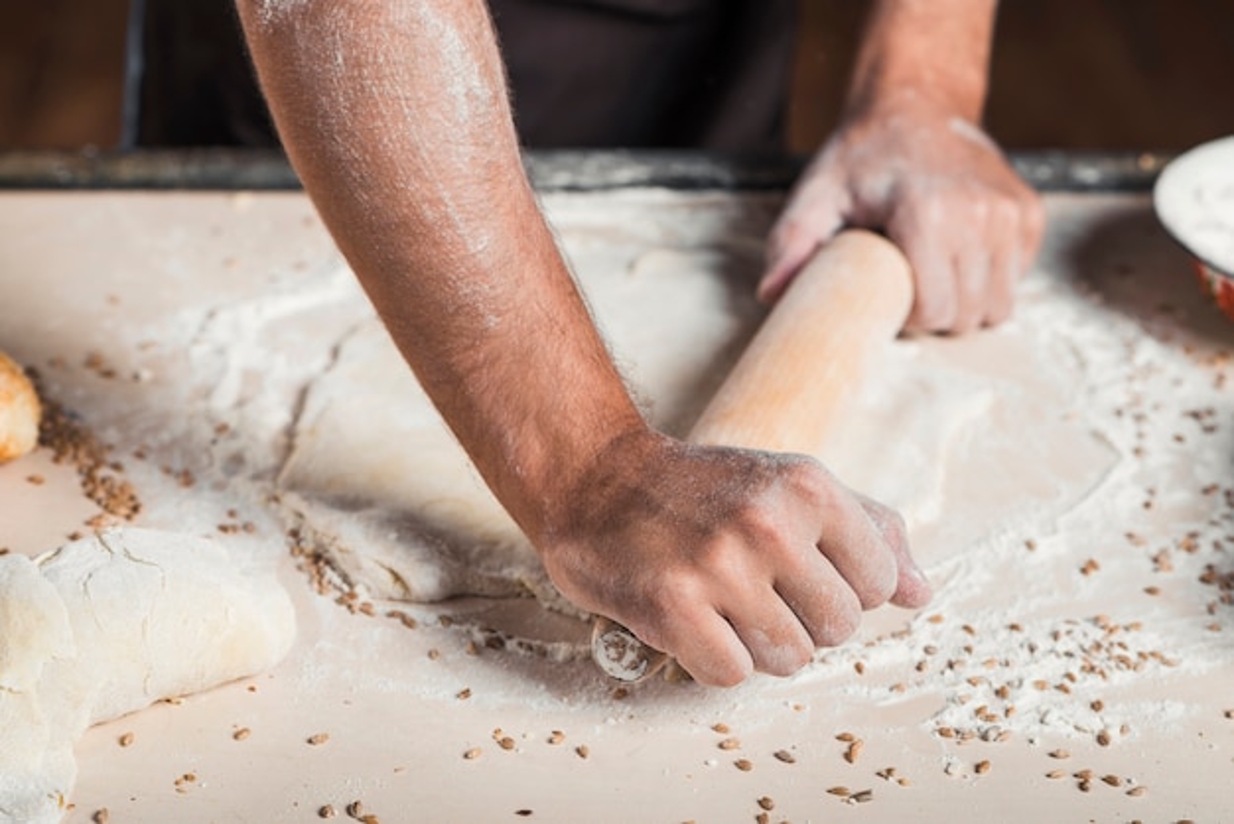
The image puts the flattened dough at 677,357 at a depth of 101.8 centimetres.
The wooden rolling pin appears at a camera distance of 93.4 centimetres.
